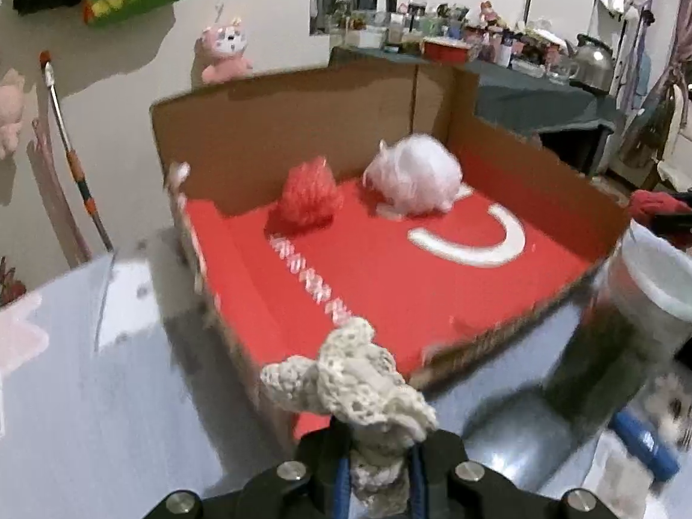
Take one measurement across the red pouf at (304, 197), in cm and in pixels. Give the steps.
Actual size ≈ 5.7 cm
Edges: (278, 209), (336, 183)
Size in pixels = sqrt((336 - 278)^2 + (209 - 183)^2) = 64 px
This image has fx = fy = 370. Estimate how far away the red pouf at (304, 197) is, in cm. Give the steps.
Depth = focal length * actual size / size in pixels = 370 * 5.7 / 64 = 33.0 cm
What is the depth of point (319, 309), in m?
0.268
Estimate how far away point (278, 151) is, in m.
0.331
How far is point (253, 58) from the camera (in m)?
1.002
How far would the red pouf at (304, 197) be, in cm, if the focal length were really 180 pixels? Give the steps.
Depth = focal length * actual size / size in pixels = 180 * 5.7 / 64 = 16.0 cm
